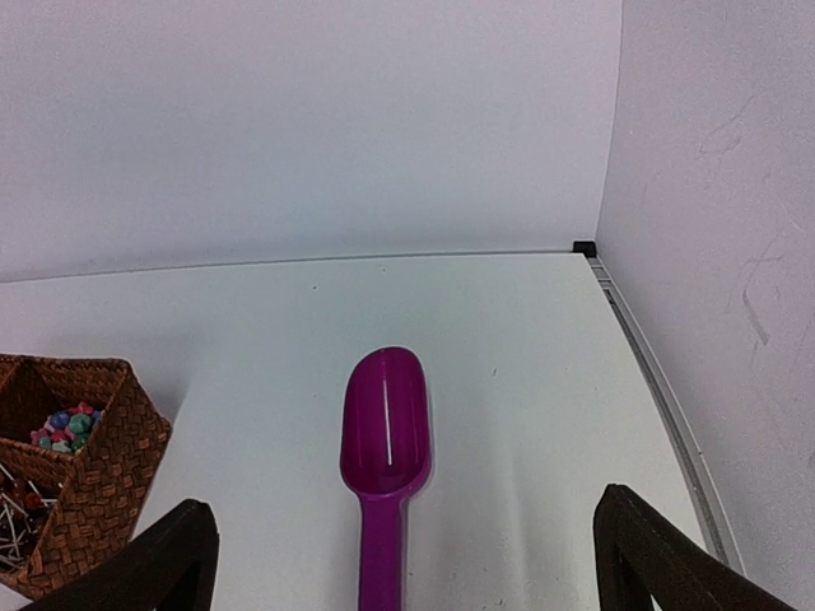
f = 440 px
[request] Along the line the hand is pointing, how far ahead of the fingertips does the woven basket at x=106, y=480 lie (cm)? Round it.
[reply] The forward distance from the fingertips along the gripper's axis to the woven basket is 10 centimeters.
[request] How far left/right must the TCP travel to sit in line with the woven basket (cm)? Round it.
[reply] The left/right gap between the gripper fingers and the woven basket measures 20 centimeters left.
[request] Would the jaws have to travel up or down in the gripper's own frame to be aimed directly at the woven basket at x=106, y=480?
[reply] For pointing at the woven basket at x=106, y=480, the required vertical shift in the tool frame is down.
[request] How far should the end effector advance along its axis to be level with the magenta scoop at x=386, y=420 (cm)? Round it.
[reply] Looking down the gripper's axis, the fingertips are behind the magenta scoop by 17 centimeters.
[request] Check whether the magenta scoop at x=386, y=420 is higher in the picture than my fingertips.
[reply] Yes.
